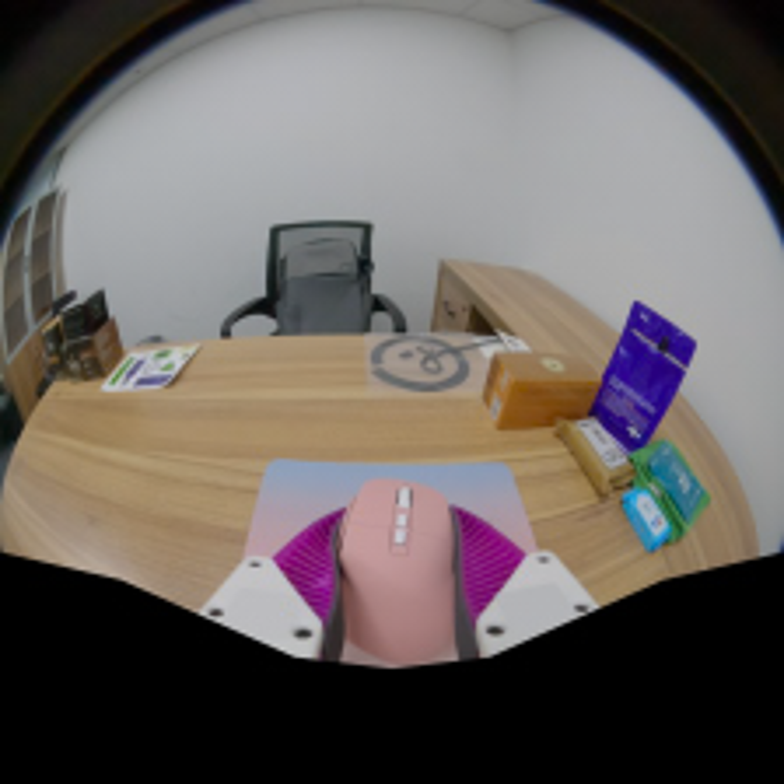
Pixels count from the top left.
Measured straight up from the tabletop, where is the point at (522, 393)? 55 millimeters.
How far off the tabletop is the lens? 253 millimeters.
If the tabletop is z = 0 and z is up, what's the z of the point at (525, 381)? 71 millimeters.
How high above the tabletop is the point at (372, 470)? 0 millimeters.
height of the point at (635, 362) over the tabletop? 112 millimeters.
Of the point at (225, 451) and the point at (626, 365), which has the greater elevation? The point at (626, 365).
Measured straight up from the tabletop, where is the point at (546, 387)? 63 millimeters.
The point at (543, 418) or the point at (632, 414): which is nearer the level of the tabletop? The point at (543, 418).
